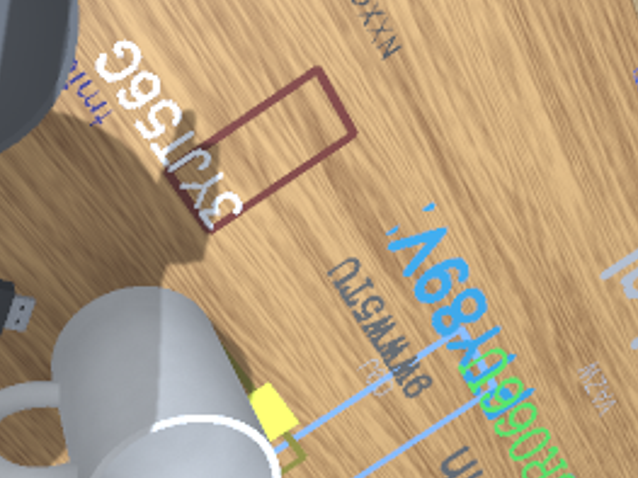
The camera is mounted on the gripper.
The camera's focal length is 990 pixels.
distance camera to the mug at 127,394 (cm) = 33.3
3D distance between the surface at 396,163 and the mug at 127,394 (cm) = 14.8
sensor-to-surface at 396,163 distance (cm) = 40.8
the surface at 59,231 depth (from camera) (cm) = 36.8
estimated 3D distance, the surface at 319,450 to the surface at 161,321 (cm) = 13.0
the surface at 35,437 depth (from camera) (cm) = 40.7
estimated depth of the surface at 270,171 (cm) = 38.9
